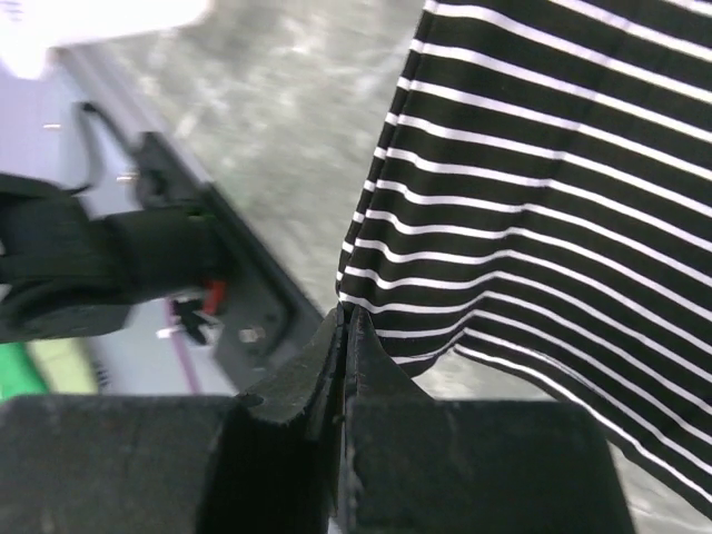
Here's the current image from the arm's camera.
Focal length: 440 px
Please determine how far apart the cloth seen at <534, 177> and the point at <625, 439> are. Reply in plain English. It comes to 10.9 cm.
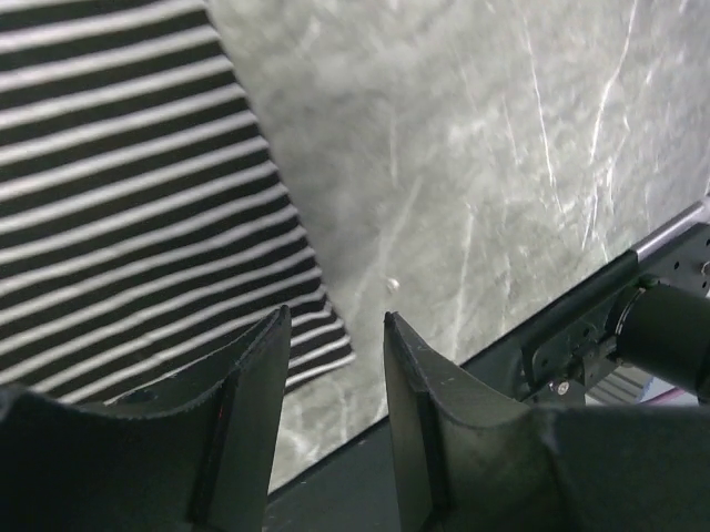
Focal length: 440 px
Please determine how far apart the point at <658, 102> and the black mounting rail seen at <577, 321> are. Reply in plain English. It comes to 14.9 cm.
